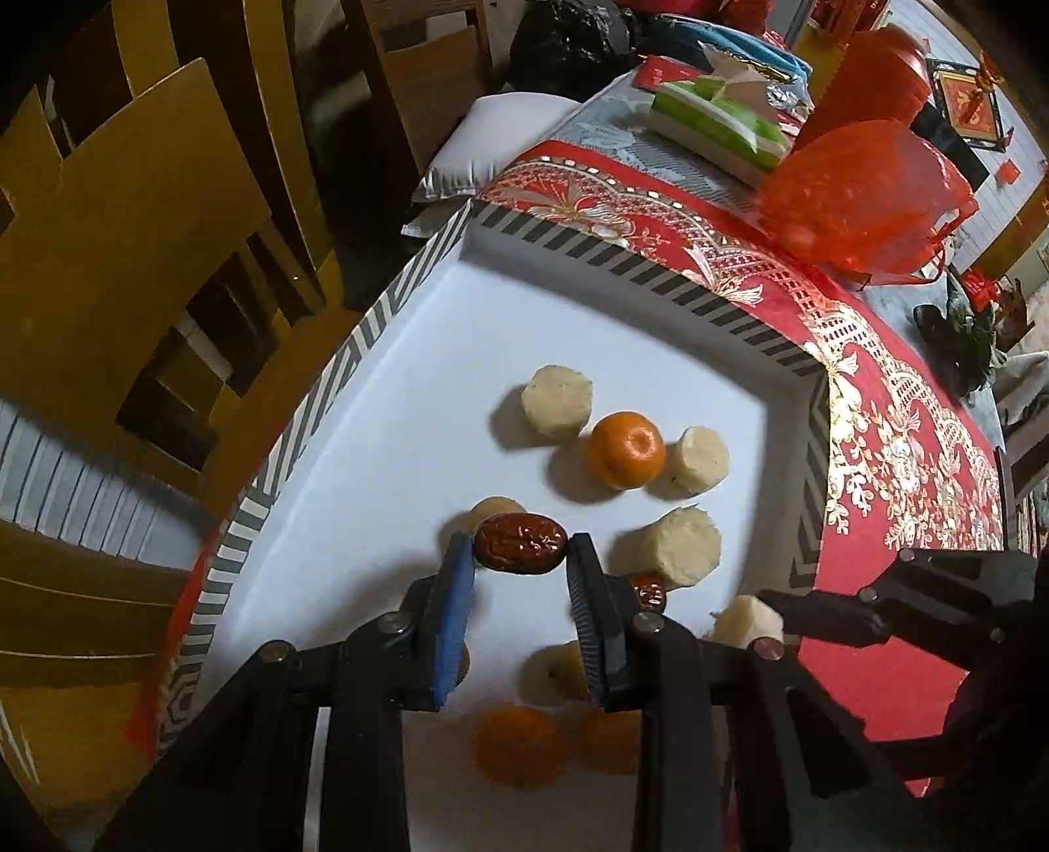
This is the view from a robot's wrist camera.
If you ran a tape measure from the lens to each object, which of the dark red date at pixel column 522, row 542 or the small tan round fruit at pixel column 558, row 394 would give the smaller reading?
Answer:
The dark red date.
Suppose one were moved onto the camera's line of sight to the other, both keeping their distances. Which of the dark red date or the small tan round fruit at pixel column 558, row 394 would do the blocking?
Answer:
The dark red date.
